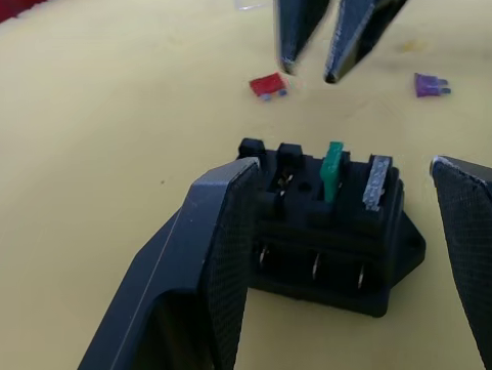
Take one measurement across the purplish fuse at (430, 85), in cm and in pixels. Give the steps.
Actual size: about 1.9 cm
Endpoints: (414, 85), (448, 85)
Size in pixels = 448 - 414 = 34 px
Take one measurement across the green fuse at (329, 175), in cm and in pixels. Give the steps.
Actual size: about 2.0 cm
Endpoints: (326, 201), (334, 142)
Size in pixels = sqrt((334 - 326)^2 + (201 - 142)^2) = 60 px
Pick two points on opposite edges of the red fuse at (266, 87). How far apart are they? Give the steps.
Actual size: about 2.0 cm
Endpoints: (253, 92), (286, 82)
Size in pixels = sqrt((286 - 253)^2 + (92 - 82)^2) = 34 px
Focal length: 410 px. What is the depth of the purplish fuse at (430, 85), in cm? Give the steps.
Depth = focal length * actual size / size in pixels = 410 * 1.9 / 34 = 22.9 cm
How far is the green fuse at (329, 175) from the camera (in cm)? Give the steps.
Depth = focal length * actual size / size in pixels = 410 * 2.0 / 60 = 13.7 cm
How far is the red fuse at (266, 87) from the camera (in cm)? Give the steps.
Depth = focal length * actual size / size in pixels = 410 * 2.0 / 34 = 24.1 cm
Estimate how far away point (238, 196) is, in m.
0.078
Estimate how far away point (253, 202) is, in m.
0.090
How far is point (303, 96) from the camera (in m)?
0.232
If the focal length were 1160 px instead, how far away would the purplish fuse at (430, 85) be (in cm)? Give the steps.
Depth = focal length * actual size / size in pixels = 1160 * 1.9 / 34 = 64.8 cm
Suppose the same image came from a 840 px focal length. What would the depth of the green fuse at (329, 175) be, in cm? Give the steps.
Depth = focal length * actual size / size in pixels = 840 * 2.0 / 60 = 28.0 cm
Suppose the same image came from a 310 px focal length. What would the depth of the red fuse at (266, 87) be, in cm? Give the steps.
Depth = focal length * actual size / size in pixels = 310 * 2.0 / 34 = 18.2 cm
